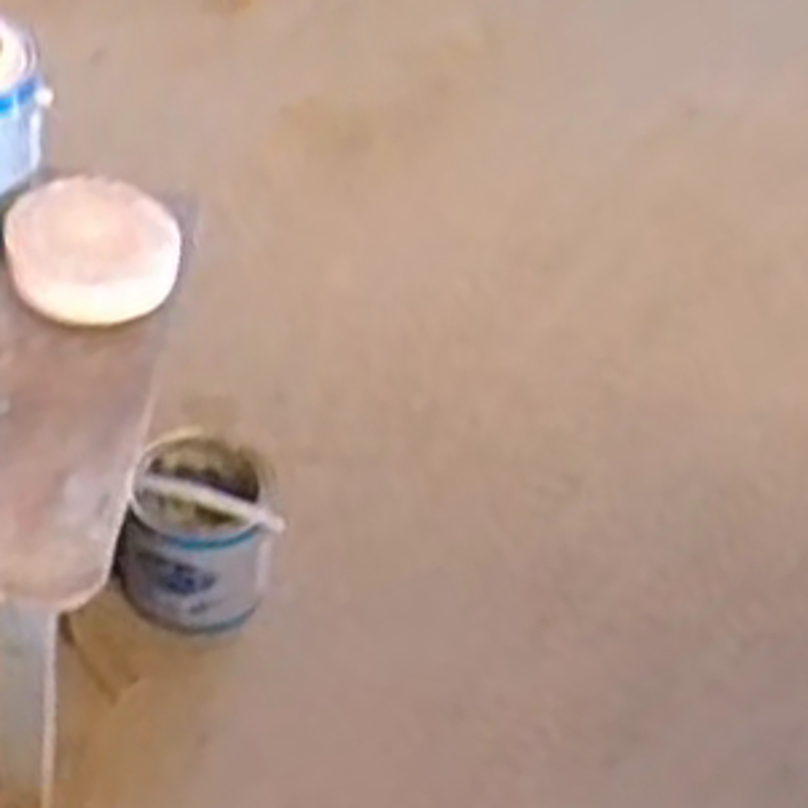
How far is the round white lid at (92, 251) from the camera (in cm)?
156.0
